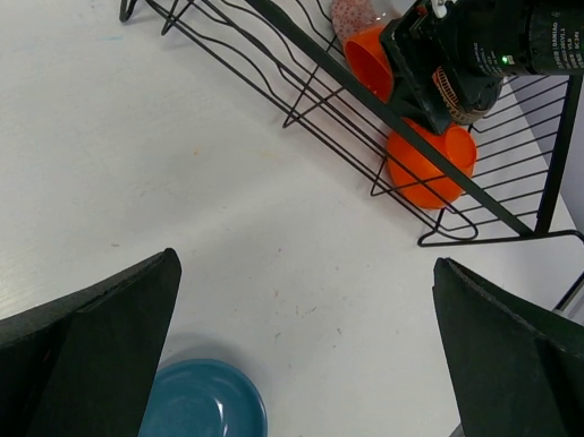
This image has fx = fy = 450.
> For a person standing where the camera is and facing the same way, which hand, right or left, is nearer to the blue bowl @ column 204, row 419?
left
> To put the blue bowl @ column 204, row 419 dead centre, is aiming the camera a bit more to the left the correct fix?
yes
